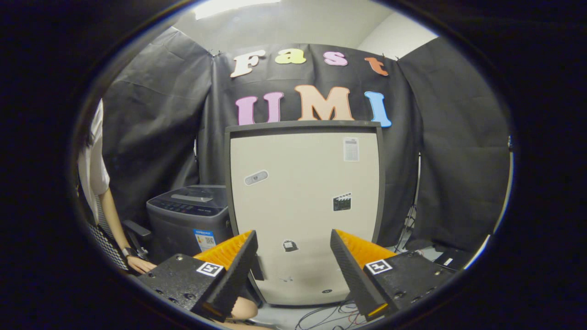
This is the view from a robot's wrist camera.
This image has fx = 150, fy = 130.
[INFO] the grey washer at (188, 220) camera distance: 32cm.
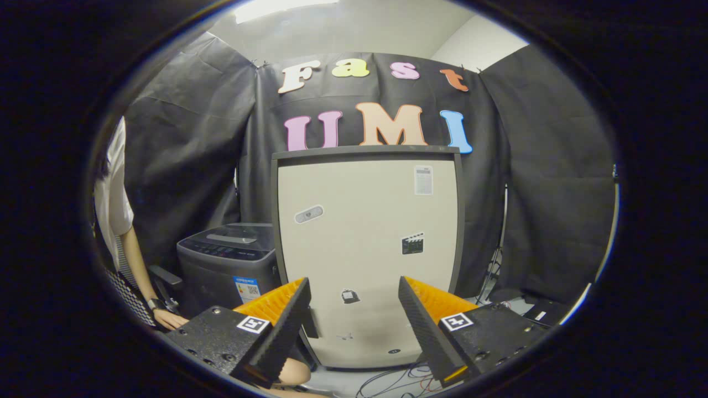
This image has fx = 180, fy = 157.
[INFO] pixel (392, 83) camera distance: 75cm.
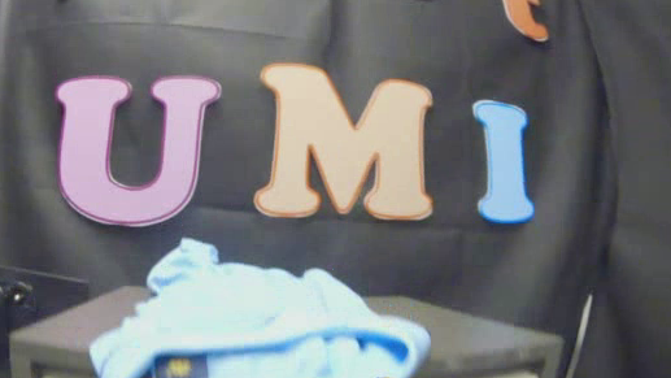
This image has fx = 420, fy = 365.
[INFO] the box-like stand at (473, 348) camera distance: 25cm.
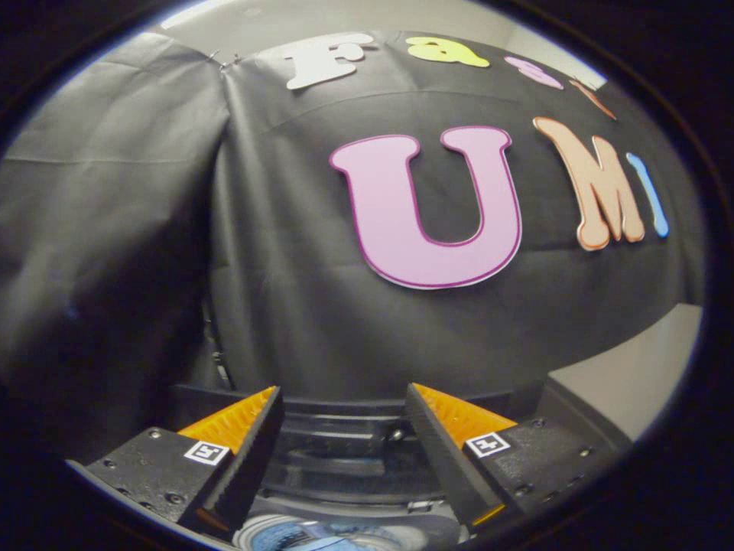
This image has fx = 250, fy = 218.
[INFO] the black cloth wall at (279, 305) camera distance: 39cm.
